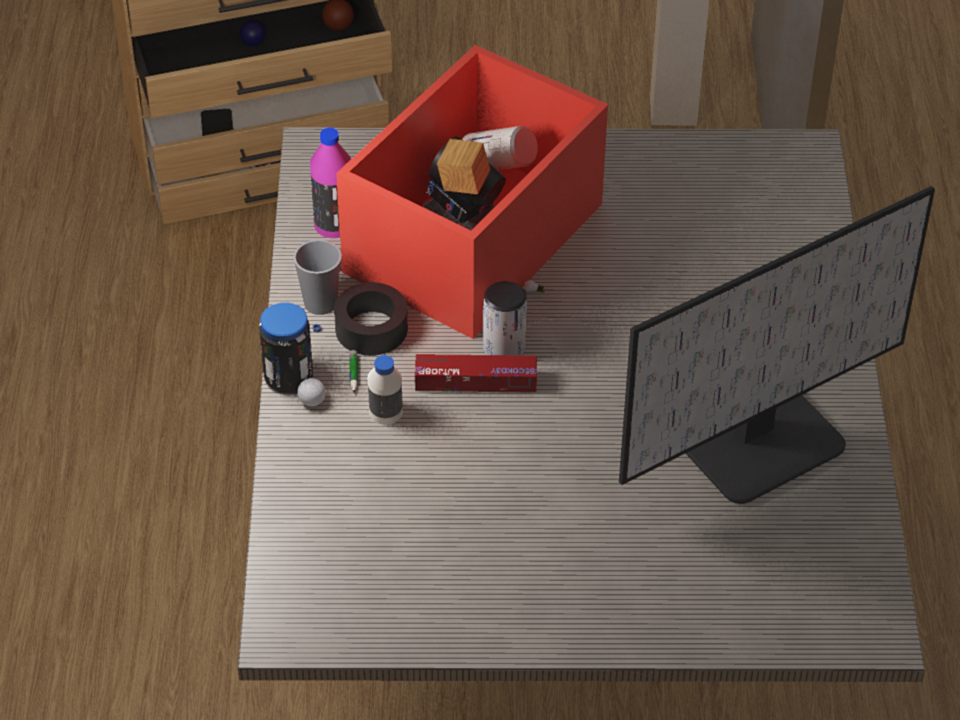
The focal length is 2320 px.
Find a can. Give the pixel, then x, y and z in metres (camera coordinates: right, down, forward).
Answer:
[507, 146], at (0.044, -0.345, 3.756)

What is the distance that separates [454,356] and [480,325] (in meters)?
0.10

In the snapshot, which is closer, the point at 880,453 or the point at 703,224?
the point at 880,453

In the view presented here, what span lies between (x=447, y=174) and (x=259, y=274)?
4.220 feet

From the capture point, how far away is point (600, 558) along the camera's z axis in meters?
3.39

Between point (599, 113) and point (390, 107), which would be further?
point (390, 107)

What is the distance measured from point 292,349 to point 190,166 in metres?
1.47

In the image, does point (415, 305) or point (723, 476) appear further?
point (415, 305)

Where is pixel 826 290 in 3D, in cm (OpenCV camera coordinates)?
(50.0, -10.0, 335.1)

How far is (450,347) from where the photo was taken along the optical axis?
12.042 ft

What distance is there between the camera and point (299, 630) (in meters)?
3.30

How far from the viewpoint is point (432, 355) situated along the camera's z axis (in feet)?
11.83

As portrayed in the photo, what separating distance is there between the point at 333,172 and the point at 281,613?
0.79m

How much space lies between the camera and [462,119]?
12.733 feet

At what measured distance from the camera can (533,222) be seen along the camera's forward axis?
12.090 ft

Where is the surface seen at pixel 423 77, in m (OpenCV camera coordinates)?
(-0.130, -0.649, 5.333)

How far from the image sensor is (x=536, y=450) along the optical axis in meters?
3.53

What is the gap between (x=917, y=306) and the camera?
15.891ft
